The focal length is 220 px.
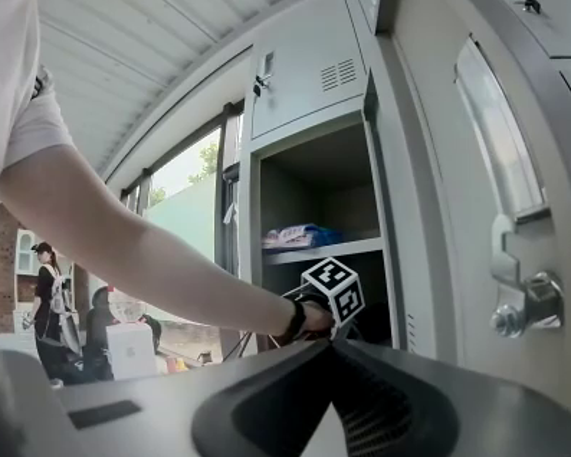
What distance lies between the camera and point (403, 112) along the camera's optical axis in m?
0.151

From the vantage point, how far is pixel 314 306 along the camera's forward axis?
0.320 m

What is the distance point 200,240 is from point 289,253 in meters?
1.496

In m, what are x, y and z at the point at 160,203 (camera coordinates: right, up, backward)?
(-1.362, 0.265, -2.298)

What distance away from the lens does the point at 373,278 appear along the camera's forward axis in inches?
24.97

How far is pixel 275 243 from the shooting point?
42.5cm

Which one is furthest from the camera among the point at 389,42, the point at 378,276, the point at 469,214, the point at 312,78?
the point at 378,276

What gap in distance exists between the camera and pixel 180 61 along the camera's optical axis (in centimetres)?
156.2

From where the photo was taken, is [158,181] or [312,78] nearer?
[312,78]

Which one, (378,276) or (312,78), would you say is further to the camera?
(378,276)

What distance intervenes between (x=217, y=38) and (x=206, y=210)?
1.361m

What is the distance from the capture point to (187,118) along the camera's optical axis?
1.859 meters

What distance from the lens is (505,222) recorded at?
4.6 cm

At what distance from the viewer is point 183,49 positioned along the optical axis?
145.8 cm

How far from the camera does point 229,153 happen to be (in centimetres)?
165.6

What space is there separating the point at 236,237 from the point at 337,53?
1299mm

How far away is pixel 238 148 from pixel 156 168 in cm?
141.2

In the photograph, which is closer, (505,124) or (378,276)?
(505,124)

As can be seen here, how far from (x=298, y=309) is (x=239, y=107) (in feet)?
6.171

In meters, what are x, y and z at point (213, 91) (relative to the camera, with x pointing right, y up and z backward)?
(-0.611, 1.075, -1.585)

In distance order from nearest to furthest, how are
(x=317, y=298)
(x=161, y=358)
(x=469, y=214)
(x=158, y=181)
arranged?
(x=469, y=214)
(x=317, y=298)
(x=161, y=358)
(x=158, y=181)

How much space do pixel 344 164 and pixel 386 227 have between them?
30.2 cm

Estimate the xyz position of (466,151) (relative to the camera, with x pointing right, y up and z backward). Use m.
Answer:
(0.098, 0.044, -0.089)
